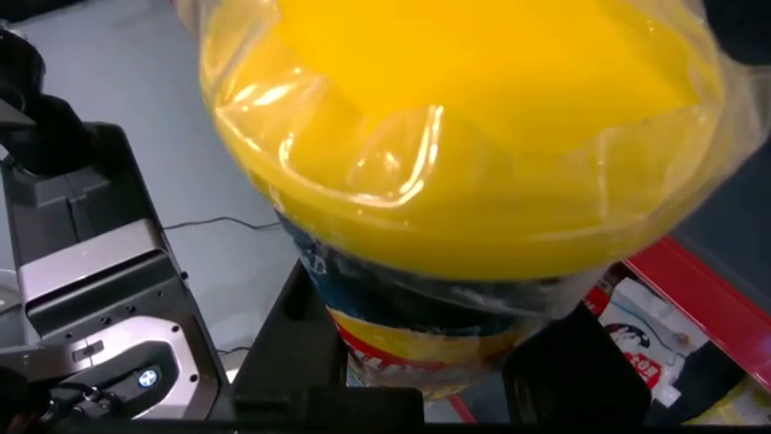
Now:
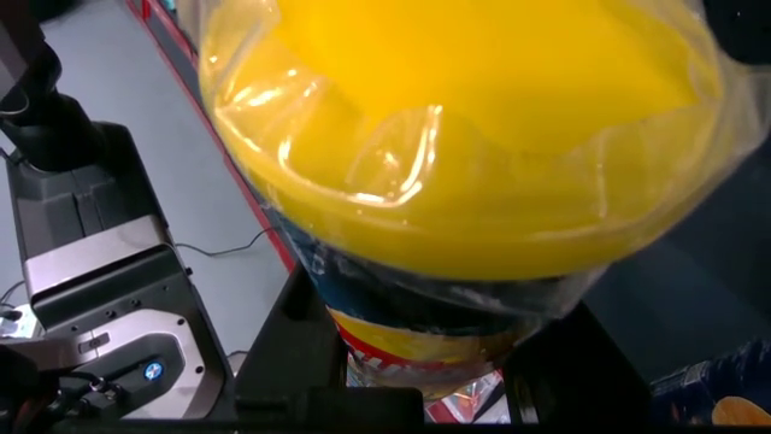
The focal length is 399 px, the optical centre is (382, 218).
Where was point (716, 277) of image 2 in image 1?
out of view
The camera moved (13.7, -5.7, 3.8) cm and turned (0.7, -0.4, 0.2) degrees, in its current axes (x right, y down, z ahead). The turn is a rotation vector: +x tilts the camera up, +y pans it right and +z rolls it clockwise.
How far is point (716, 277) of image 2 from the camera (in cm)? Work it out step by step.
In image 1: out of view, so can't triangulate
Estimated depth ≈ 28.1 cm
